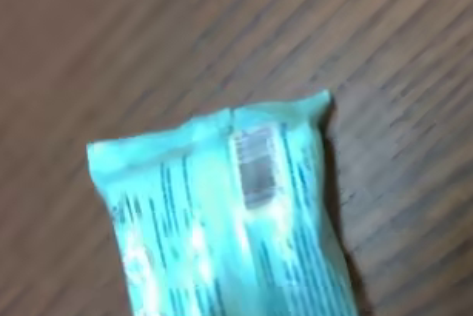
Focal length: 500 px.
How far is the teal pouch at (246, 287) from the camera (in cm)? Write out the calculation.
Real size ≈ 7.3 cm
Opposite edges: (132, 308), (356, 268)
Size in pixels = √((356 - 132)² + (308 - 268)²) = 228 px
Depth = focal length × real size / size in pixels = 500 × 7.3 / 228 = 16.0 cm
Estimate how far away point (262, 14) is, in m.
0.178
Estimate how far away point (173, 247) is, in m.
0.154
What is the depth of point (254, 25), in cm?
17.8
